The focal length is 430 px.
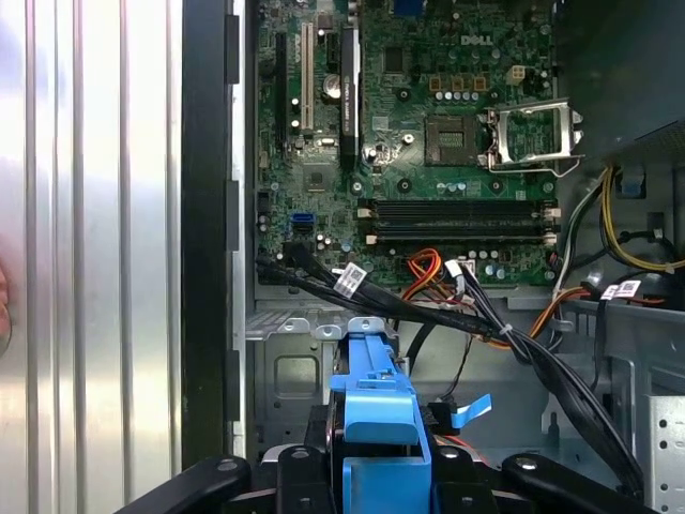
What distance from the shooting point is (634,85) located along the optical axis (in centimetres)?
26.8

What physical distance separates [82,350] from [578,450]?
41.0cm

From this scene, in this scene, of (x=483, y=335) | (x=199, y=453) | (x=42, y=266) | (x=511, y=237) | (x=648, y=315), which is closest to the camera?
(x=199, y=453)

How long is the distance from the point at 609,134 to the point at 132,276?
38.5cm

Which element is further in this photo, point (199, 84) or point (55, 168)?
point (55, 168)

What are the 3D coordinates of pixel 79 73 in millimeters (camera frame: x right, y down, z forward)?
(-224, -162, 361)

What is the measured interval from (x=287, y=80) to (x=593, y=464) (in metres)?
0.373

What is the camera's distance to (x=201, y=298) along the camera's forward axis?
184 mm

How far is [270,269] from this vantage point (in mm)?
304

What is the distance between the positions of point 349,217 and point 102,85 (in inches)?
9.54

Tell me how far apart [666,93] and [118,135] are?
1.299ft

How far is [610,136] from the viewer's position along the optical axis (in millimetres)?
292

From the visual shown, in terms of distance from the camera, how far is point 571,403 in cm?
24.5

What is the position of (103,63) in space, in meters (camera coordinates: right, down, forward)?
(-0.204, -0.170, 0.362)

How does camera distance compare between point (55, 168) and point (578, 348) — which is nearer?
point (578, 348)

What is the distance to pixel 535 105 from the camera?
0.332m

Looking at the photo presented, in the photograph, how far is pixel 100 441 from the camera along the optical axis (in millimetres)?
358

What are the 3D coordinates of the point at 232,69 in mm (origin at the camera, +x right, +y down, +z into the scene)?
(-48, -87, 191)

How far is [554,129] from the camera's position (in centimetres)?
34.5

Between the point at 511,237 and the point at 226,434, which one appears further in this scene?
the point at 511,237

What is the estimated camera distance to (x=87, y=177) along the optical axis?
36.0 centimetres

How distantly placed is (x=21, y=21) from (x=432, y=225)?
0.390 m

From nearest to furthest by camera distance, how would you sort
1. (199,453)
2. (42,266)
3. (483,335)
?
(199,453) < (483,335) < (42,266)
